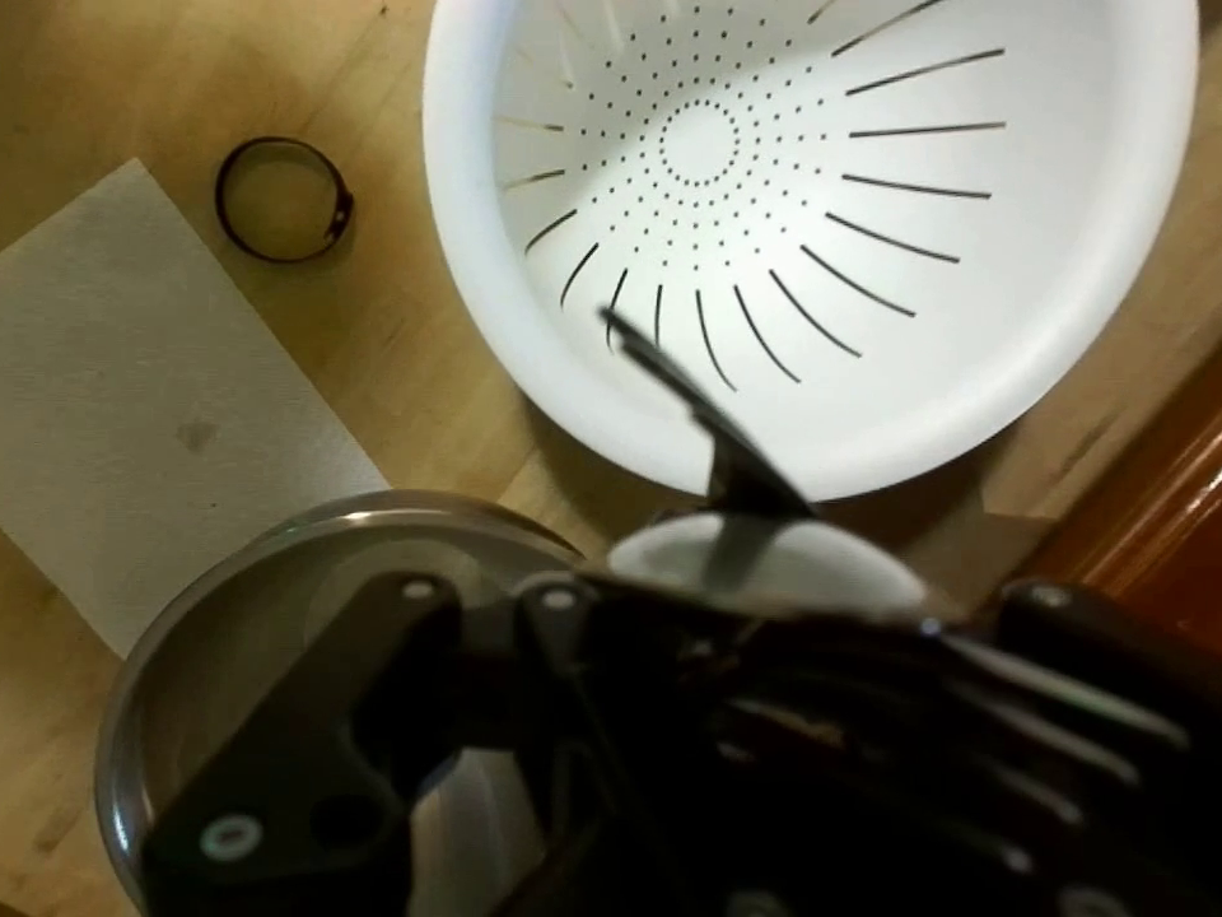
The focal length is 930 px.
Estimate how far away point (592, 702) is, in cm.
10.5
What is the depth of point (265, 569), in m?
0.369
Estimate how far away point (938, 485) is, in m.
0.535
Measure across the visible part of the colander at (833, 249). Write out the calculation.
Physical size ≈ 25.8 cm
Edges: (444, 249), (1147, 249)
Size in the image = 1147 - 444 = 703 px
